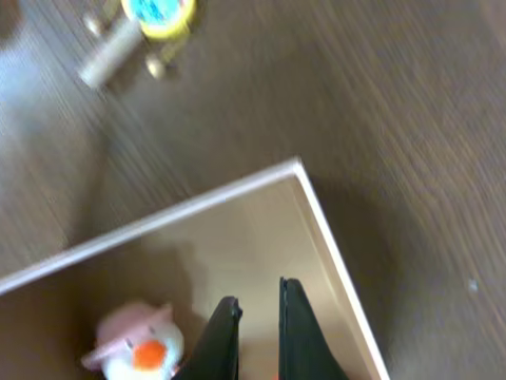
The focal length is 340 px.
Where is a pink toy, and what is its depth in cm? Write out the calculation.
Pixel: (138, 353)
Endpoints: (97, 340), (182, 340)
Size in pixels = 182 - 97 = 85 px
True size ~ 5.6 cm
Depth = focal length * true size / size in pixels = 340 * 5.6 / 85 = 22.4 cm
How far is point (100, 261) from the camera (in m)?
0.257
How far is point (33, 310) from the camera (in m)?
0.218
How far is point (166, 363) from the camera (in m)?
0.211
